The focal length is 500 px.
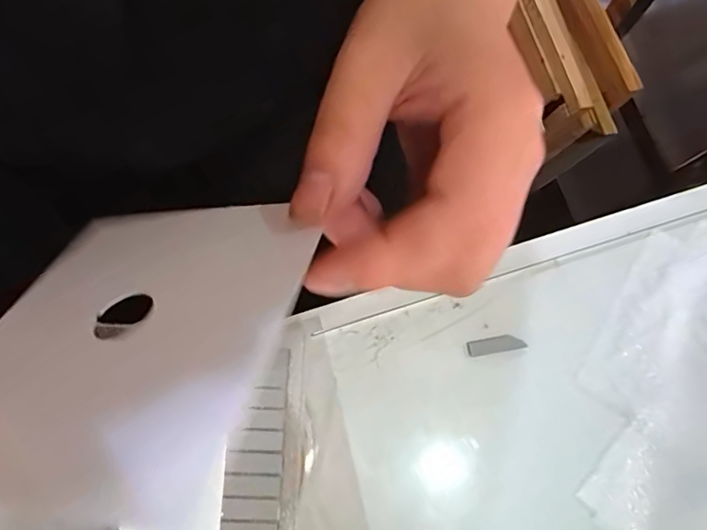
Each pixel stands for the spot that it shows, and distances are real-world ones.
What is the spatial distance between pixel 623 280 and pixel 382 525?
168 millimetres

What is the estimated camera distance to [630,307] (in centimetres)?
24.6

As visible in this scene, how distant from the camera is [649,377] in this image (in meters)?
0.236

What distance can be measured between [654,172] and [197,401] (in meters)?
0.701

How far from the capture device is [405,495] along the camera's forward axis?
0.237 m

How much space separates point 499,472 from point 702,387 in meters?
0.101

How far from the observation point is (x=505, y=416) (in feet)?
0.799

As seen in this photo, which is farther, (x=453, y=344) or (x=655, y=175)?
(x=655, y=175)

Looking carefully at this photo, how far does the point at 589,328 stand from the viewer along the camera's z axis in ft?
0.812

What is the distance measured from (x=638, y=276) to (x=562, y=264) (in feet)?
0.122

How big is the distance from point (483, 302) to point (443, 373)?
0.041 metres

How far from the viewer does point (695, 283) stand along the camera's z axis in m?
0.240

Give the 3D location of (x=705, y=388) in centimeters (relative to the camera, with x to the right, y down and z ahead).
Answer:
(16.3, 5.6, 22.8)

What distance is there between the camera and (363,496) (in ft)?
0.771

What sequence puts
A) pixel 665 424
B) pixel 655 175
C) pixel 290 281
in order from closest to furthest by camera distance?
pixel 290 281 < pixel 665 424 < pixel 655 175

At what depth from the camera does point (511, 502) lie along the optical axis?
9.32 inches

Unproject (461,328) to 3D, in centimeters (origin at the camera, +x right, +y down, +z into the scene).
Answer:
(5.5, 3.1, 25.0)

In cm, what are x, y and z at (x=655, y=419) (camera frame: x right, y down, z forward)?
(14.2, 7.2, 23.3)

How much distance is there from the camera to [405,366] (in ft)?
0.811

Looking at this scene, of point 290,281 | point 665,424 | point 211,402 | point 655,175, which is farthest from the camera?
point 655,175

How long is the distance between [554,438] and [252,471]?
14.3 cm

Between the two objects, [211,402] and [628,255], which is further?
[628,255]

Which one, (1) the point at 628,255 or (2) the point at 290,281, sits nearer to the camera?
(2) the point at 290,281
